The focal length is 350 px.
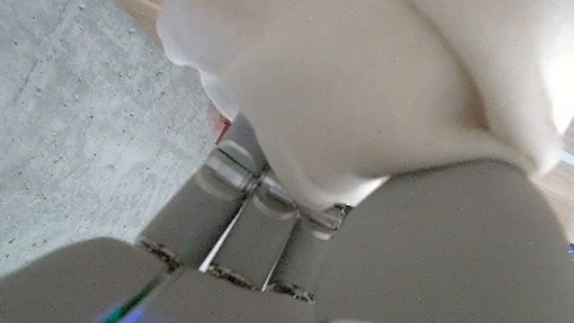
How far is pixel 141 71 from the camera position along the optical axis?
24.03 inches

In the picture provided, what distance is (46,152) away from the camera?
496mm

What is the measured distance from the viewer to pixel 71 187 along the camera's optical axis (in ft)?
1.827

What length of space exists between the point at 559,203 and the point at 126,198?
703 mm

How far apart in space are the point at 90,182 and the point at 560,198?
0.661 meters

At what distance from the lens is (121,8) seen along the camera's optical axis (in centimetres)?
52.2

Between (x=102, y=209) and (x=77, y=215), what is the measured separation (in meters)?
0.054

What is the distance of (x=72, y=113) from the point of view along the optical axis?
1.690 ft

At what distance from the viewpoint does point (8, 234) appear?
0.484 metres

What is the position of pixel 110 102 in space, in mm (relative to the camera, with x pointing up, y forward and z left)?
(74, 571, 246)

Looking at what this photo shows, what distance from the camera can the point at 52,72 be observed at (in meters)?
0.467

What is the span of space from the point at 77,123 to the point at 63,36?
108mm

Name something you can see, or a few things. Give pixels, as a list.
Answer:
- bunched white cloth [389, 38]

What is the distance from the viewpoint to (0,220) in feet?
1.536

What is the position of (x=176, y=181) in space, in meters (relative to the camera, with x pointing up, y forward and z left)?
(-0.047, 0.859, 0.244)
